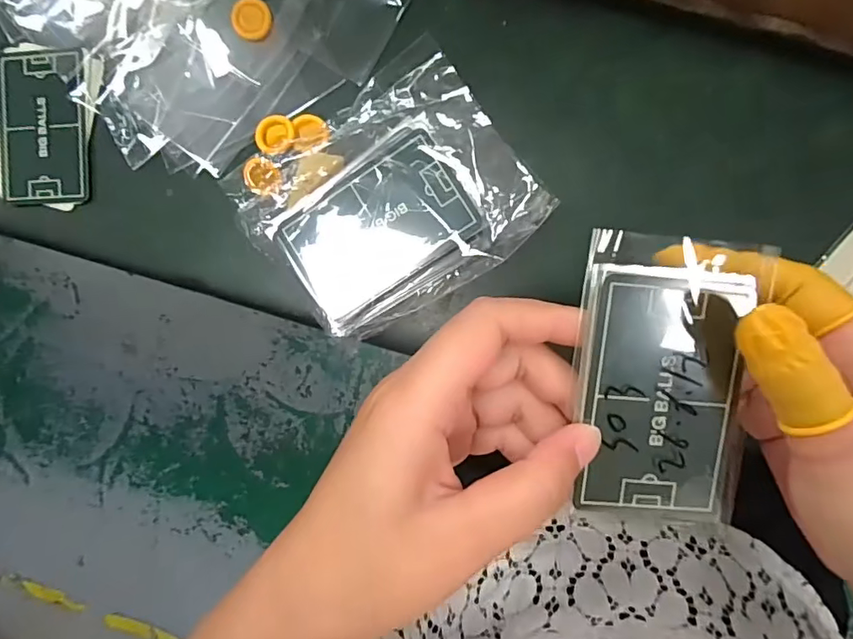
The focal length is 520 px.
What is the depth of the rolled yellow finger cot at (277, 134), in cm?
27.0
